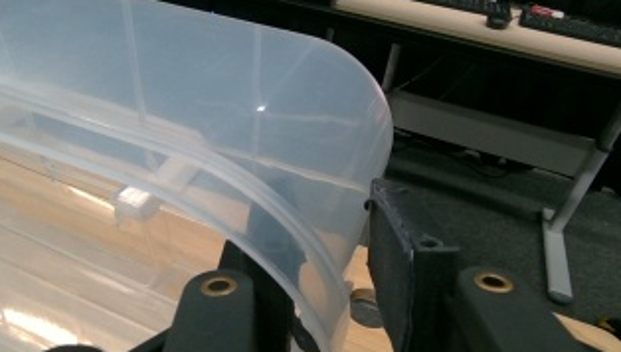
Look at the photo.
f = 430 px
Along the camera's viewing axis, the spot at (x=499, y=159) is 2.02m out.
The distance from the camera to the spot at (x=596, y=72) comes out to 0.96m.
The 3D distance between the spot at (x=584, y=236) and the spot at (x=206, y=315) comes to 1.97m.
